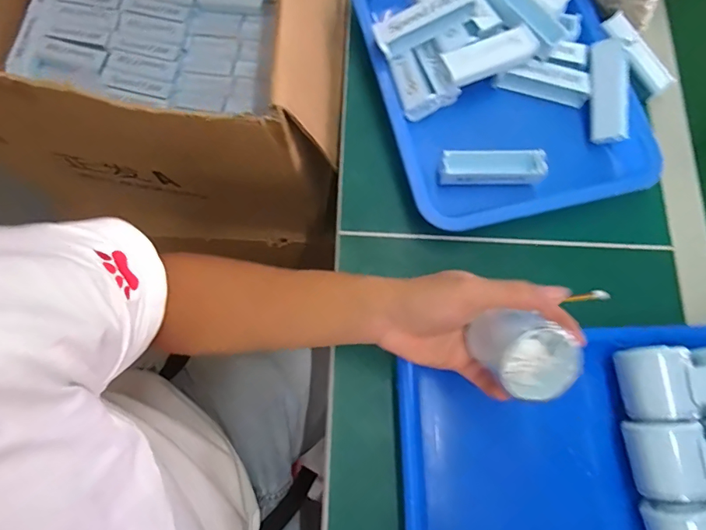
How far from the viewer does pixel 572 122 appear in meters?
0.508

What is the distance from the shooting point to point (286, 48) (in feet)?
1.235

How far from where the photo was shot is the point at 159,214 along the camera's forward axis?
28.49 inches

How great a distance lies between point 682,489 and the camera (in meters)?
0.353

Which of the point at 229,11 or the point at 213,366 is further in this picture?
the point at 229,11

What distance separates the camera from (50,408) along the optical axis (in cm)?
19.2

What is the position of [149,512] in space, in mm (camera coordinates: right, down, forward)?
(-113, 138, 248)

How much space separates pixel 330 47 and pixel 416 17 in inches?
3.68

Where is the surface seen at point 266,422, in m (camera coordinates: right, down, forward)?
(-0.102, 0.186, 0.527)

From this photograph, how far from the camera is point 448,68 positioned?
45.8 cm

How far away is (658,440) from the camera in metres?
0.365

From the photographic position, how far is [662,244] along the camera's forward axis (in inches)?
18.53

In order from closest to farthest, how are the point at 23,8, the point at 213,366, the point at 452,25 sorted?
the point at 452,25
the point at 213,366
the point at 23,8

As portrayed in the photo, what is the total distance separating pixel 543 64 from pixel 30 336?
1.695ft

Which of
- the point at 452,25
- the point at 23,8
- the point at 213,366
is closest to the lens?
the point at 452,25

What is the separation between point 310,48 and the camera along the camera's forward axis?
1.401ft

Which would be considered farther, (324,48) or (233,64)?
(233,64)

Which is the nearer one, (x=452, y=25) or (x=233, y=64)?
(x=452, y=25)

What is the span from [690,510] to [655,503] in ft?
0.077

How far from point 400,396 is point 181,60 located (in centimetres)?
58.8

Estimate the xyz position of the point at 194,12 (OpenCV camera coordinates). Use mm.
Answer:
(-242, -384, 679)

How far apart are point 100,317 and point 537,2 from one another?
1.647 feet

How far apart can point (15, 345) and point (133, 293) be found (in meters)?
0.106
